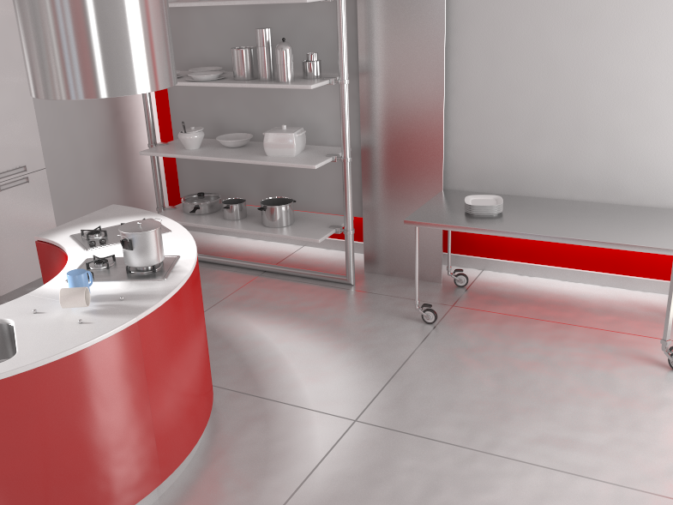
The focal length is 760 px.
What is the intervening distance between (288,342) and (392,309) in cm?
79

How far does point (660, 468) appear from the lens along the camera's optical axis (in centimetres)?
334

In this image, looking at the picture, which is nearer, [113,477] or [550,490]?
[113,477]

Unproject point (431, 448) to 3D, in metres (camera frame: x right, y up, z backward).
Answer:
(0.44, -0.92, -3.53)

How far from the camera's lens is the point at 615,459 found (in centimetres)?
342

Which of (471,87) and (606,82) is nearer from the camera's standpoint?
(606,82)

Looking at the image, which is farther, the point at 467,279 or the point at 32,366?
the point at 467,279

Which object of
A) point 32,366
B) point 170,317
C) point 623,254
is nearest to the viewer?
point 32,366

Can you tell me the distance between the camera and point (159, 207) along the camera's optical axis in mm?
5991

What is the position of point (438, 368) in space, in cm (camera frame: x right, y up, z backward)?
(57, -65, -425)

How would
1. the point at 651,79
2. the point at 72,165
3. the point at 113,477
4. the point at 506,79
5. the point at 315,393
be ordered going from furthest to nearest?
1. the point at 72,165
2. the point at 506,79
3. the point at 651,79
4. the point at 315,393
5. the point at 113,477

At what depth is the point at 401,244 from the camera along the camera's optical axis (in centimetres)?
543

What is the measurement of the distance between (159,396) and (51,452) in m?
0.52

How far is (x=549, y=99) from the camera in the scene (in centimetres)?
472

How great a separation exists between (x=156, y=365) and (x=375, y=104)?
274 cm

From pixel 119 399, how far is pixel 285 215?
266 centimetres

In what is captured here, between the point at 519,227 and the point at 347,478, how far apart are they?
1821mm

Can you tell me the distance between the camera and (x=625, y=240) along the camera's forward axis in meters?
4.09

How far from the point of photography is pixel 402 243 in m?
5.43

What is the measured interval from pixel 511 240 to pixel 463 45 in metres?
1.42

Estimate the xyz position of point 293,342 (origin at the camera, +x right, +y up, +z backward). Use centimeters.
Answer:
(-26, -55, -461)

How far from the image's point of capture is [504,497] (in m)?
3.19

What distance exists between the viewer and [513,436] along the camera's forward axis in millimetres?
3604
